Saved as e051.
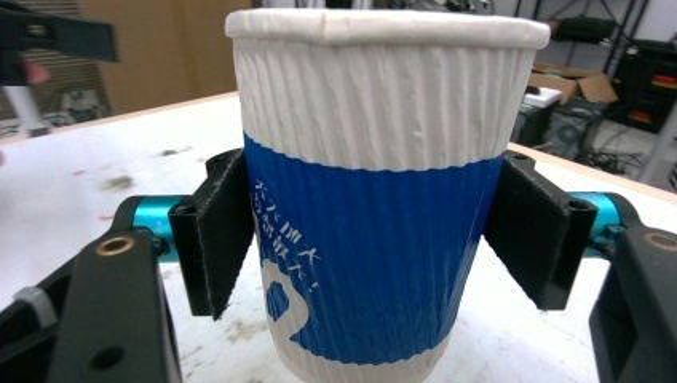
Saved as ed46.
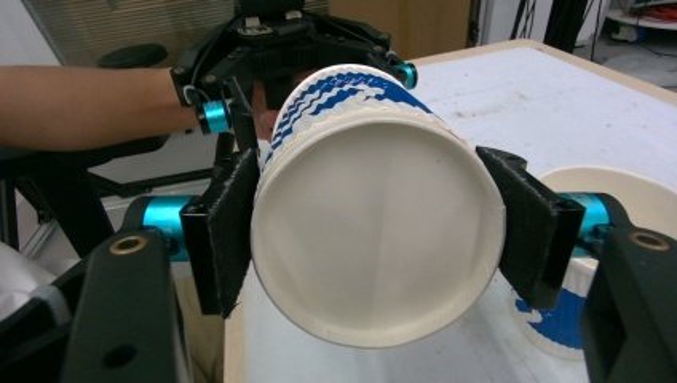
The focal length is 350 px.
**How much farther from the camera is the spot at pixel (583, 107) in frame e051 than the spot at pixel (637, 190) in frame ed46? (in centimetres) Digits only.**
132.5

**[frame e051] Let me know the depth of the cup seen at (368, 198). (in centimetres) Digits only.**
7.1

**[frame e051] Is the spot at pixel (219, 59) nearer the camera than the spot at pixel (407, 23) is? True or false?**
false

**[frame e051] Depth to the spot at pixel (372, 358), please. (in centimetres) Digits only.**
9.0

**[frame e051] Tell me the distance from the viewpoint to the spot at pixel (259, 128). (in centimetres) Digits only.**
7.7

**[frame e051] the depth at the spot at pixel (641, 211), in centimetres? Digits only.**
28.0

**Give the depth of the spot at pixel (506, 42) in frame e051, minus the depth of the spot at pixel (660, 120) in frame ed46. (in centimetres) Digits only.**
-32.0

